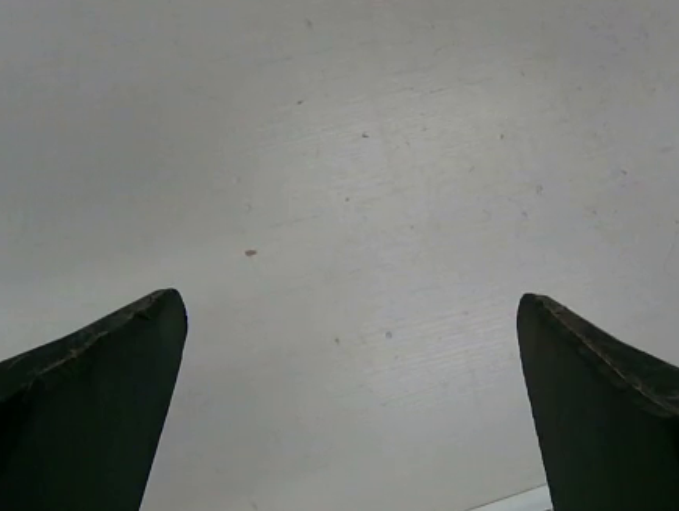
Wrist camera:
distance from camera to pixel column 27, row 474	3 inches
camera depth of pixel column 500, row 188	16 inches
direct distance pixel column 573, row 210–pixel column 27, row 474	16 inches
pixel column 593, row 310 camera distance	17 inches
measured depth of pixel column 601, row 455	4 inches
